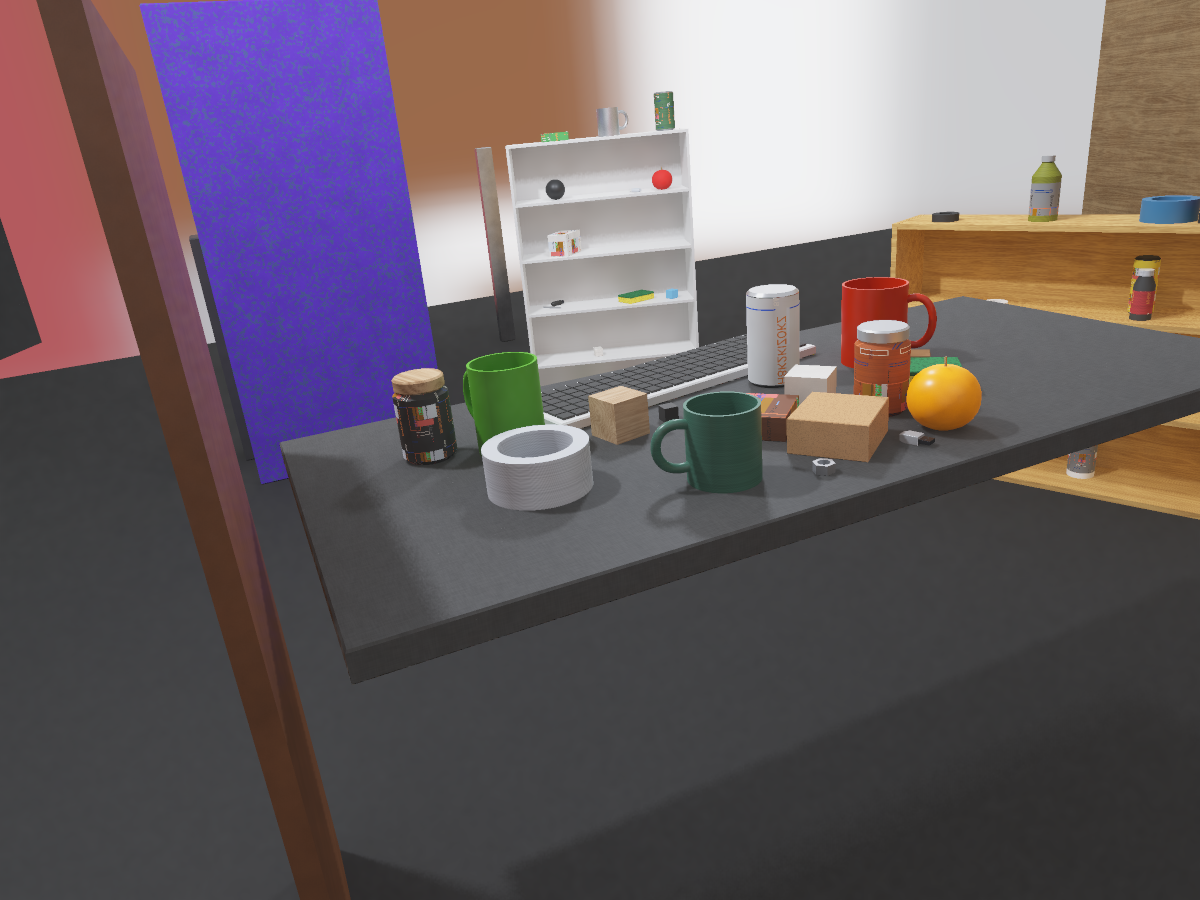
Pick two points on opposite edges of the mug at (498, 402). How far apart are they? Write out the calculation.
Physical span ≈ 8.0 cm
Opposite edges: (468, 408), (540, 394)
Span in the image = √((540 − 468)² + (408 − 394)²) = 73 px
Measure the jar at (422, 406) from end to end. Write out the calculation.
Physical span ≈ 10.4 cm
Opposite edges: (416, 369), (431, 463)
Span in the image = √((431 − 416)² + (463 − 369)²) = 95 px
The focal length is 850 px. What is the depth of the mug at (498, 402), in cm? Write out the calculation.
Depth = focal length × physical span / span in the image = 850 × 8.0 / 73 = 93.2 cm
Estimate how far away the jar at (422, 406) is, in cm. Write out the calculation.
Depth = focal length × physical span / span in the image = 850 × 10.4 / 95 = 93.1 cm
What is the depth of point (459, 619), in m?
0.643
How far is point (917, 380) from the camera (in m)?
0.891
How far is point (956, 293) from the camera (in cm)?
238.3
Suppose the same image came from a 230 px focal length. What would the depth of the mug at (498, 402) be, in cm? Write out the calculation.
Depth = focal length × physical span / span in the image = 230 × 8.0 / 73 = 25.2 cm
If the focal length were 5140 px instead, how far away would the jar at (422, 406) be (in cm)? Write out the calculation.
Depth = focal length × physical span / span in the image = 5140 × 10.4 / 95 = 562.7 cm
